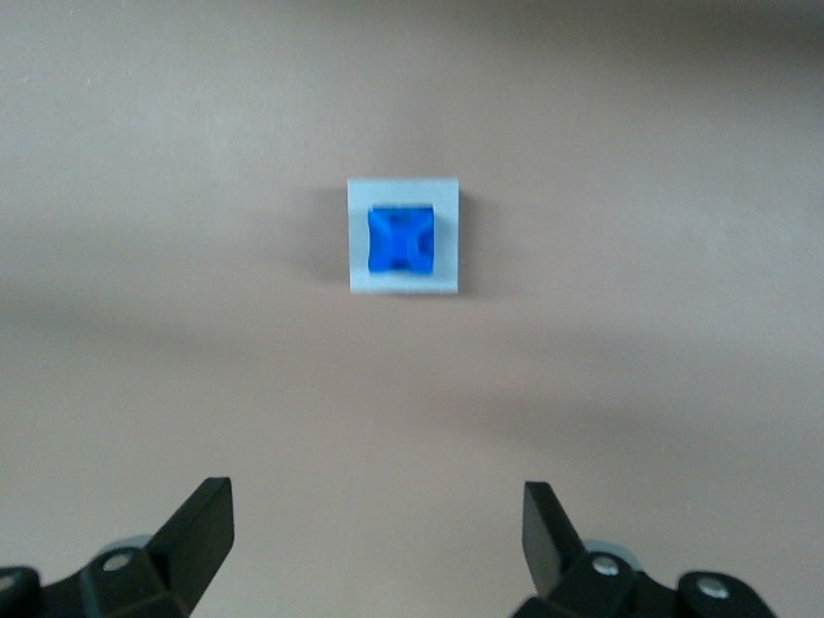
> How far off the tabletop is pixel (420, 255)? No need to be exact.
0.09 m
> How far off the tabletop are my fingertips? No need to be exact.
0.35 m
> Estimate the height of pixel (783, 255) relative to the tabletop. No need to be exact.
0.00 m
